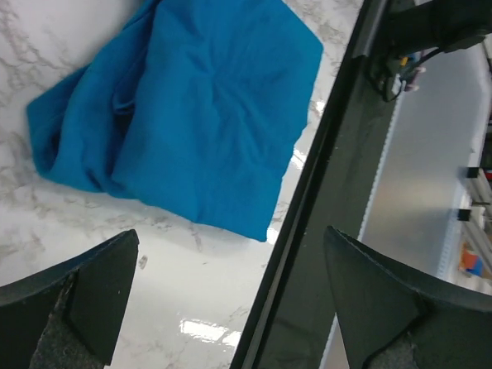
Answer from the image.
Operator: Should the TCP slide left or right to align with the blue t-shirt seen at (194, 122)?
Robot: left
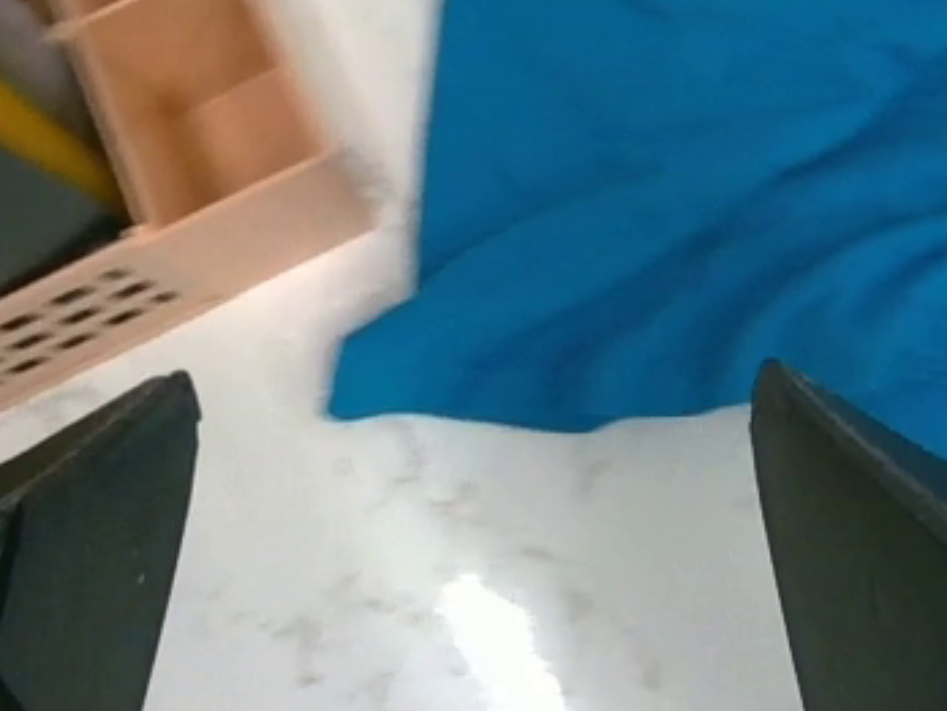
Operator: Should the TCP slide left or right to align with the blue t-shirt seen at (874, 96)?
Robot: right
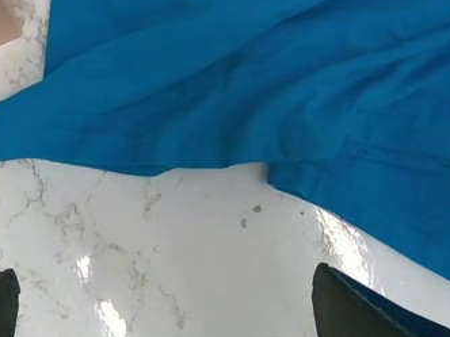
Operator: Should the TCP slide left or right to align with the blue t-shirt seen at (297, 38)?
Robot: right
